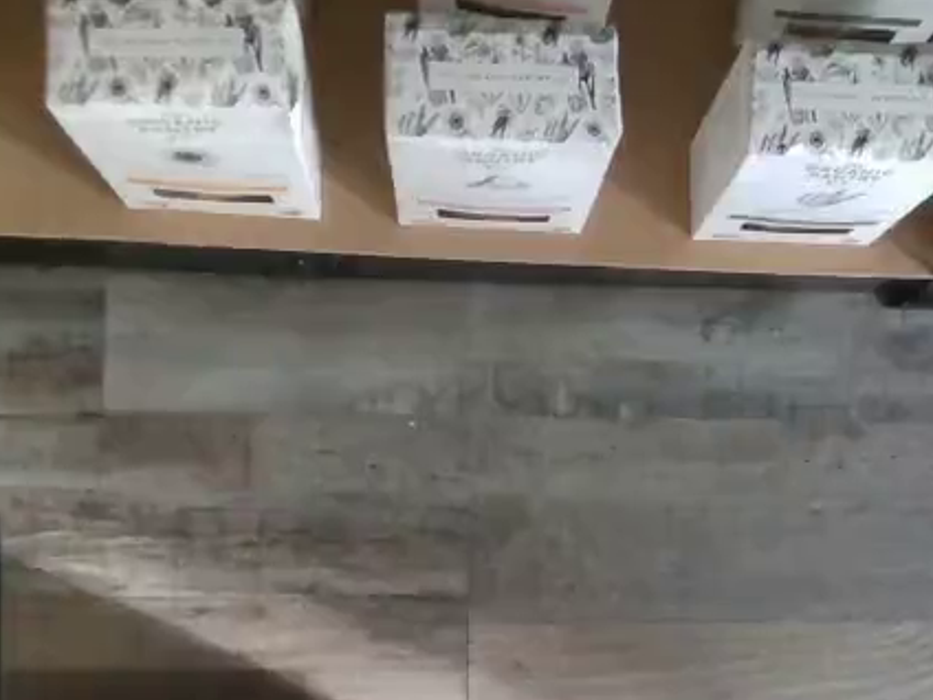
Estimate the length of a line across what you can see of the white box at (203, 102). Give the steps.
True size ≈ 12.9 cm
Edges: (48, 94), (312, 108)
Size in the image = √((312 − 48)² + (108 − 94)²) = 264 px
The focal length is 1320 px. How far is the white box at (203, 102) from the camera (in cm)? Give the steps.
Distance from the camera = focal length × true size / size in the image = 1320 × 12.9 / 264 = 64.5 cm
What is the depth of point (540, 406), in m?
0.927
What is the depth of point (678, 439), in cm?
93.4
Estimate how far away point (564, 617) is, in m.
0.913
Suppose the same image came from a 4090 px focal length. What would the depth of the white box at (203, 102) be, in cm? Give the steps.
Distance from the camera = focal length × true size / size in the image = 4090 × 12.9 / 264 = 199.9 cm
